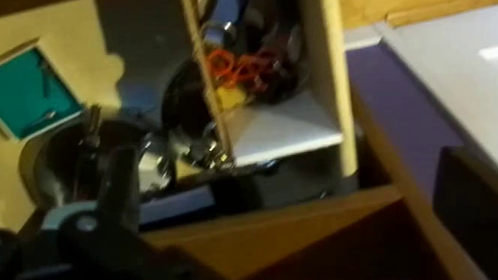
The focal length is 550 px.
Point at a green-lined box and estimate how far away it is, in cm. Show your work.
Location: (25, 92)
Opposite edges: (0, 64), (49, 128)
Size in pixels = sqrt((49 - 0)**2 + (128 - 64)**2) = 81 px
True size ~ 6.8 cm
Depth = focal length * true size / size in pixels = 550 * 6.8 / 81 = 46.2 cm
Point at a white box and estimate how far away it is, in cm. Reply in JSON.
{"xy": [288, 129], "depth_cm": 40.4}
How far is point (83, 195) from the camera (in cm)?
48.4
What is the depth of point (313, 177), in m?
0.522
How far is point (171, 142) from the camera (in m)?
0.493
